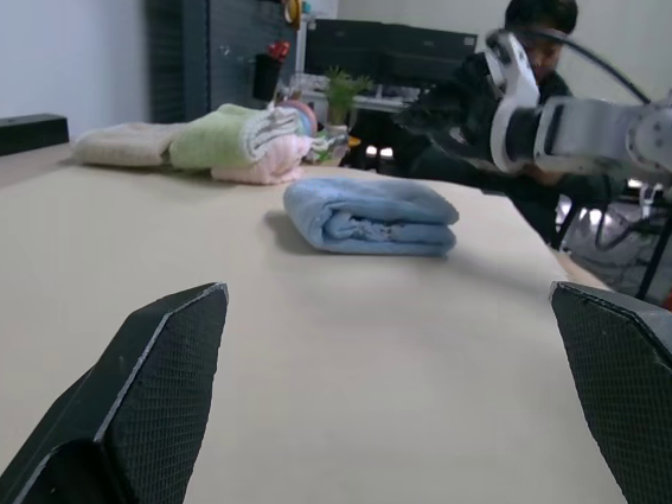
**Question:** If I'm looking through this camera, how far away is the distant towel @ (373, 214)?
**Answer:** 42.9 cm

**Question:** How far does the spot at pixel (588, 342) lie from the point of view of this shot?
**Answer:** 8.6 cm

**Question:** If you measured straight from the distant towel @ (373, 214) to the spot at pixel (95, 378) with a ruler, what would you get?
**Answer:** 37.6 cm

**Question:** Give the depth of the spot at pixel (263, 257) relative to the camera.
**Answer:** 39.2 cm

